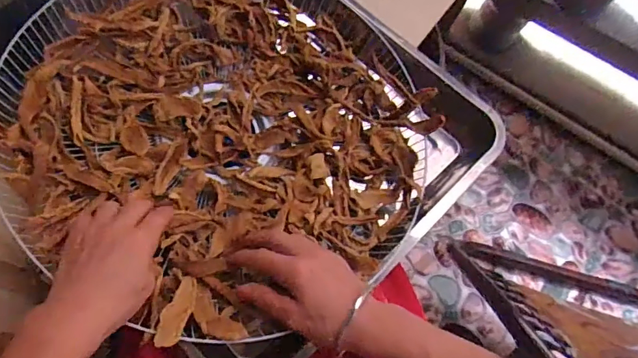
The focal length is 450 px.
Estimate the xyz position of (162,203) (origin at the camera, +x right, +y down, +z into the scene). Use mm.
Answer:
(-151, 23, 416)

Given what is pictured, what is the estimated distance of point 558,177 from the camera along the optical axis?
104.9 centimetres

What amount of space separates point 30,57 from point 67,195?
0.155 meters

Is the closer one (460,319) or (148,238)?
(148,238)

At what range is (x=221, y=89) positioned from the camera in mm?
498

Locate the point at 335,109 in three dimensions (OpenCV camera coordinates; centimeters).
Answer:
(1.6, -7.6, 49.5)

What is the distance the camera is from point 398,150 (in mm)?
495

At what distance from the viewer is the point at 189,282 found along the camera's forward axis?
1.234 feet

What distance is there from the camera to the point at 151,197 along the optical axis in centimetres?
41.7

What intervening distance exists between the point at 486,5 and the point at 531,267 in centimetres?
56.6

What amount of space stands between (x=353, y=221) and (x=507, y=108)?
725 millimetres

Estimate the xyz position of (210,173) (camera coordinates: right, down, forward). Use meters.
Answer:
(-0.115, -0.005, 0.459)

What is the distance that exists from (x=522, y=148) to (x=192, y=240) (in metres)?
0.868

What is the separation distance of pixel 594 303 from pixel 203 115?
0.876m

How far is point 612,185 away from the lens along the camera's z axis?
1.044 meters

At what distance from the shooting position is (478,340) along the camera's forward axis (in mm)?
903

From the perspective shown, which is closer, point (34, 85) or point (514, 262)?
point (34, 85)

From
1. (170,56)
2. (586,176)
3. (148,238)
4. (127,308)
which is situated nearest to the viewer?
(127,308)

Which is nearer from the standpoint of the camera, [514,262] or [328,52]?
[328,52]

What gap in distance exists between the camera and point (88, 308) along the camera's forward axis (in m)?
0.292

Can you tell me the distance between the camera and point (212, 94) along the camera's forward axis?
49.5 cm

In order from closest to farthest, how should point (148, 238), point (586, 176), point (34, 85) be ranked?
point (148, 238), point (34, 85), point (586, 176)

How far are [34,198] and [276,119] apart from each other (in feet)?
0.850
